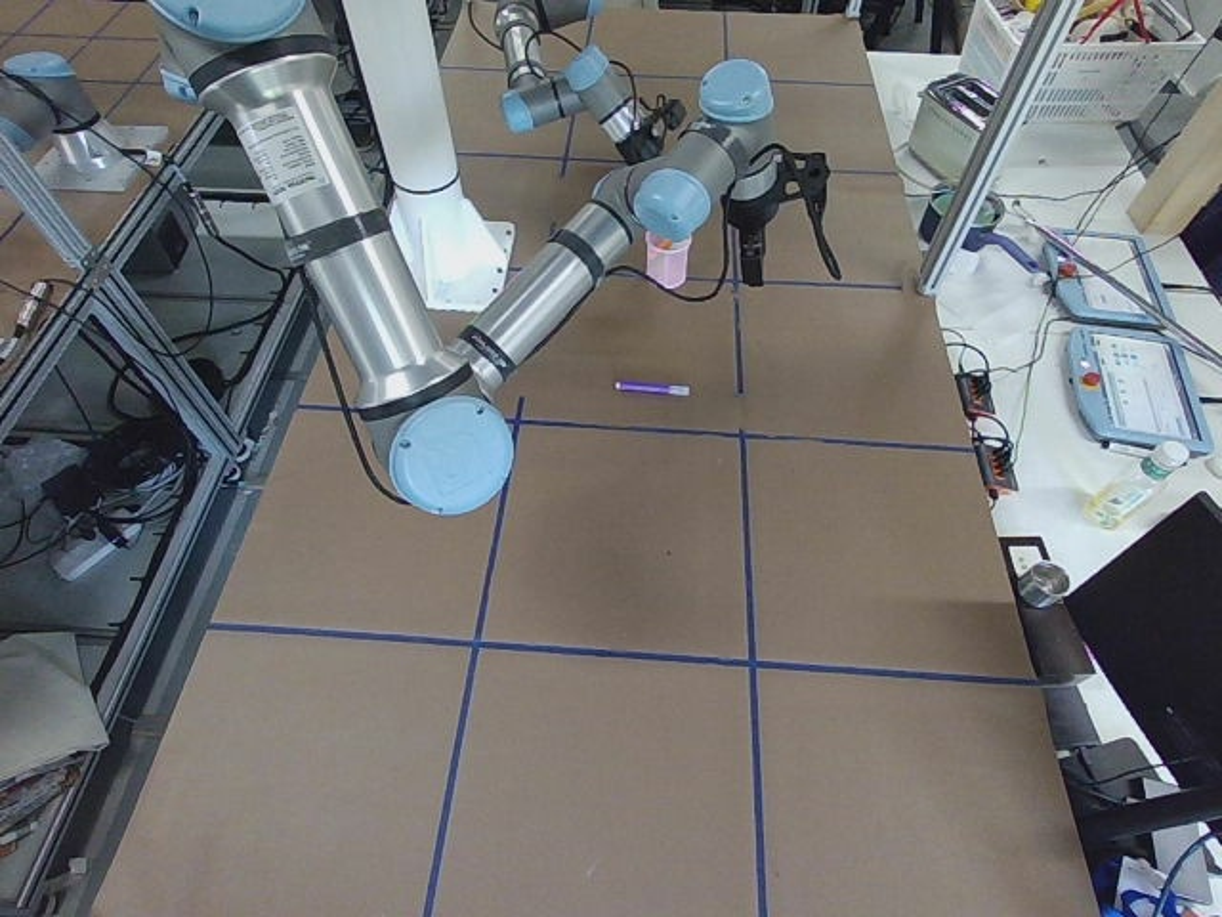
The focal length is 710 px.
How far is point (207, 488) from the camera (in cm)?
202.9
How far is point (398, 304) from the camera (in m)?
0.63
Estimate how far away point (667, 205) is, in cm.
74.2
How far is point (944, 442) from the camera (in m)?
1.23
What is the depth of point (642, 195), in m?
0.76
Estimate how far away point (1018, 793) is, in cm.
91.1
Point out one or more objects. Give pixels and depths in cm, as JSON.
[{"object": "silver toaster", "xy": [953, 111], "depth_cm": 174.5}, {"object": "wooden board", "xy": [1190, 169], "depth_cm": 158.9}, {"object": "clear plastic bottle", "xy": [1106, 509], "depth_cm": 122.3}, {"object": "aluminium frame post", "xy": [1001, 142], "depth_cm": 115.7}, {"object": "white plastic crate", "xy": [1114, 58], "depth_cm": 184.5}, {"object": "dark blue pot with lid", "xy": [982, 234], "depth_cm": 160.6}]
